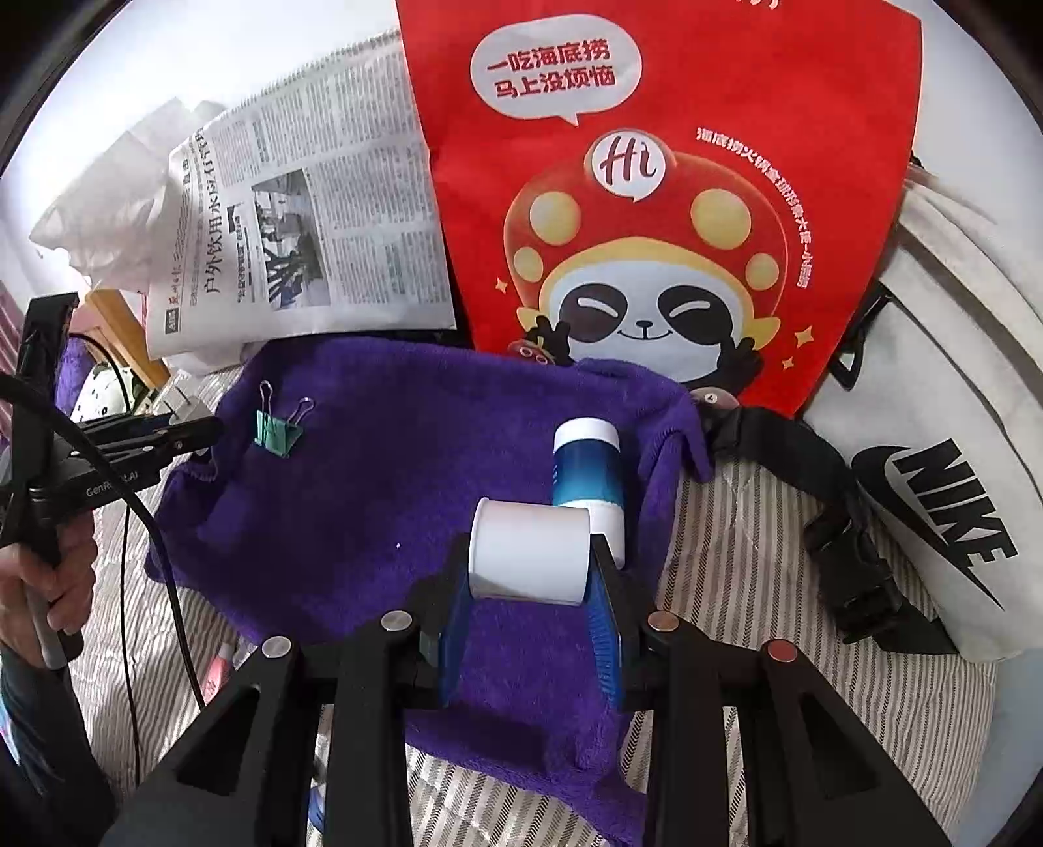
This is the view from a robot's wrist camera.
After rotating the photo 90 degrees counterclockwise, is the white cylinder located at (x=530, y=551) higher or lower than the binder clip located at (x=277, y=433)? Higher
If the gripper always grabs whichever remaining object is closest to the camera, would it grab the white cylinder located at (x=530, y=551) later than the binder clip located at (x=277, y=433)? No
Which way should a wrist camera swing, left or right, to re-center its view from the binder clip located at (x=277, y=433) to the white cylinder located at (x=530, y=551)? Right
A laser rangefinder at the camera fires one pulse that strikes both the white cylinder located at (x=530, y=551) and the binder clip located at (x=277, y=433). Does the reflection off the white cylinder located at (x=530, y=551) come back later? No
